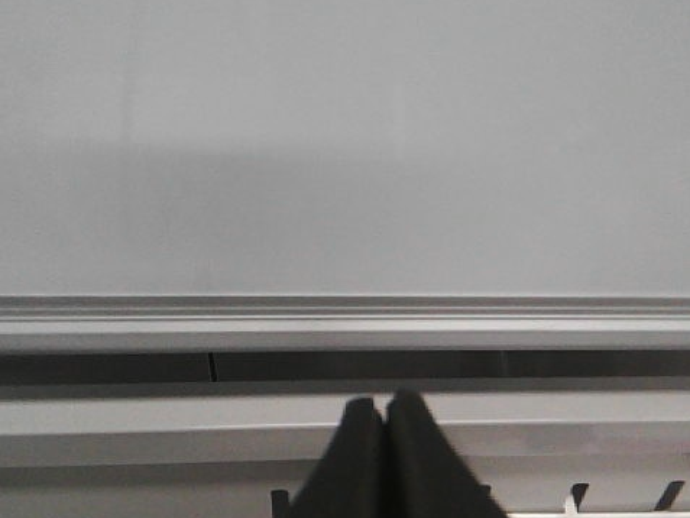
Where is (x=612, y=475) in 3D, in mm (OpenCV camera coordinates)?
(113, 91, 295)

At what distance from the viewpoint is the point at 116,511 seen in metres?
0.300

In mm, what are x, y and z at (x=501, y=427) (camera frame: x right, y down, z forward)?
(56, 60, 250)

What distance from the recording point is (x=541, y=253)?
0.240 m

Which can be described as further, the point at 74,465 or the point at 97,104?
the point at 74,465

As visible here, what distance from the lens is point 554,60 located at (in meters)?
0.202

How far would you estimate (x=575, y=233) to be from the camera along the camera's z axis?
238 mm

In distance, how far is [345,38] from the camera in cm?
19.6

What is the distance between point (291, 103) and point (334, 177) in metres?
0.027

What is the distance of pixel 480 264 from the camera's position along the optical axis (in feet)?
0.789

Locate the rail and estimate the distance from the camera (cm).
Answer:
(384, 317), 21.8 cm

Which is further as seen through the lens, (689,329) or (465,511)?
(689,329)

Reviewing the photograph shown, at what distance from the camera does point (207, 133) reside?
207 millimetres

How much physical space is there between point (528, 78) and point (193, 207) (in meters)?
0.108

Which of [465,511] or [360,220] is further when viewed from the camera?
[360,220]

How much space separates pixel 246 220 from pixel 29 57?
0.240 feet

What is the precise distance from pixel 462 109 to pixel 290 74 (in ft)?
0.167

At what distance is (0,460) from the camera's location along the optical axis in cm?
26.9
